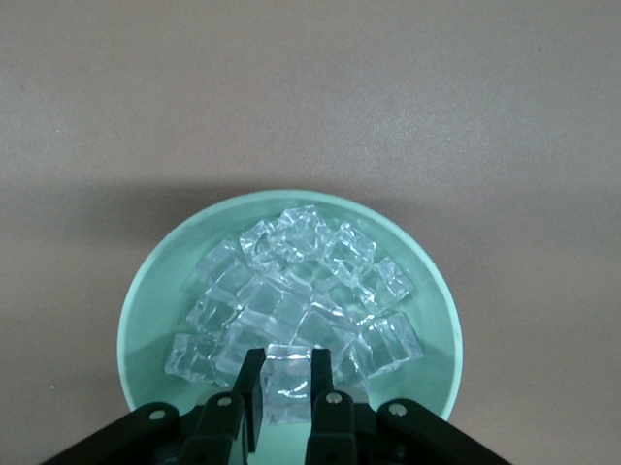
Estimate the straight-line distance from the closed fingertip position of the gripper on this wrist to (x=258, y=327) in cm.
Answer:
2.3

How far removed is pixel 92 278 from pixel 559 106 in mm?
251

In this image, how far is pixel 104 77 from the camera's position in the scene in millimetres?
183

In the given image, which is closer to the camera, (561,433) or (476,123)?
(476,123)

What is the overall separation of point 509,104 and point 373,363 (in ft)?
0.454

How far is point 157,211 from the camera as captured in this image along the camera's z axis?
0.192 meters

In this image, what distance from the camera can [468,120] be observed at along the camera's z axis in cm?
18.1

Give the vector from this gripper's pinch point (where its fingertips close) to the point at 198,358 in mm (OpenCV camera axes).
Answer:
(-40, -4, 3)

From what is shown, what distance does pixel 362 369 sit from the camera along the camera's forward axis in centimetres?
16.5

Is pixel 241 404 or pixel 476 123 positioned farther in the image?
pixel 476 123

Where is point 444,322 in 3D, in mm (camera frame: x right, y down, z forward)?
(50, 33, 141)

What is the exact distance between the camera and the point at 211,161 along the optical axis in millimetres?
187

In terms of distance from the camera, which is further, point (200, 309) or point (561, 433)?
point (561, 433)

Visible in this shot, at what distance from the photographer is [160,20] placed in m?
0.178

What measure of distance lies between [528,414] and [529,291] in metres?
0.069

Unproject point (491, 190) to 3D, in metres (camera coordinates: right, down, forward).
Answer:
(0.088, -0.022, 0.185)

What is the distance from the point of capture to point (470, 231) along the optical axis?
18.8 centimetres

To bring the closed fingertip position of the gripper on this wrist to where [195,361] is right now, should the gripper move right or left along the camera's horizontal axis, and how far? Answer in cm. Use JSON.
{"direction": "left", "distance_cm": 4.1}

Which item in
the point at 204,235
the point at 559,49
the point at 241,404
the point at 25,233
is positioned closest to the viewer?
the point at 241,404

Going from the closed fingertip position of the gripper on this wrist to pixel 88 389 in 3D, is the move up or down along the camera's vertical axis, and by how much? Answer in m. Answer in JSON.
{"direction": "down", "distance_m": 0.027}

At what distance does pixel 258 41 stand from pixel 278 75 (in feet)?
0.060

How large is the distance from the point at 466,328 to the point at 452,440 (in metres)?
0.110

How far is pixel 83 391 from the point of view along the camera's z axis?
208 millimetres

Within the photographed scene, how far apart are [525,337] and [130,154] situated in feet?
0.736

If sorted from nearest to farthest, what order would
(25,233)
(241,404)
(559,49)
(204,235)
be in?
(241,404) → (204,235) → (559,49) → (25,233)

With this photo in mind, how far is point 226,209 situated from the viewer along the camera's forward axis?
0.135 m

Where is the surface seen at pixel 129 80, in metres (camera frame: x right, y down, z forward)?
(-0.090, -0.075, 0.183)
